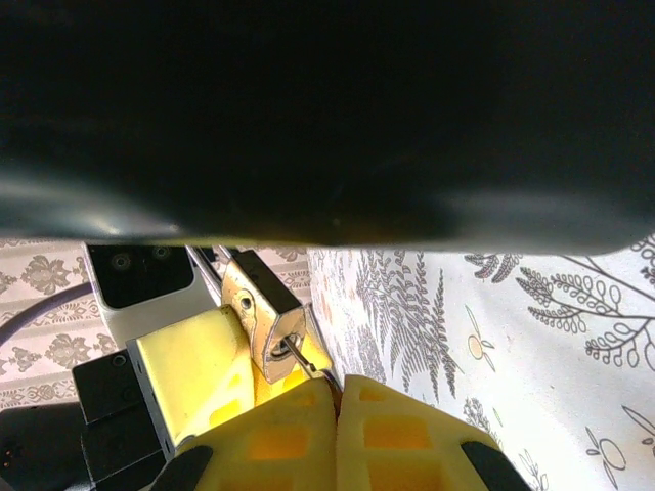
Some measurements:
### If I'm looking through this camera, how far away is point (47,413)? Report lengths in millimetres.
It's about 209 millimetres away.

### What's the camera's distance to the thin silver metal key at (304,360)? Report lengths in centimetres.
Estimated at 12.0 centimetres.

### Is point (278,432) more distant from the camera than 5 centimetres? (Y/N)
Y.

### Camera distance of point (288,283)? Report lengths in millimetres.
Roughly 726 millimetres.

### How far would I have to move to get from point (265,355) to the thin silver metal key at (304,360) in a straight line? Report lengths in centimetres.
Around 1.8 centimetres.

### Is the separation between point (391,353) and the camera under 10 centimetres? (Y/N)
N.

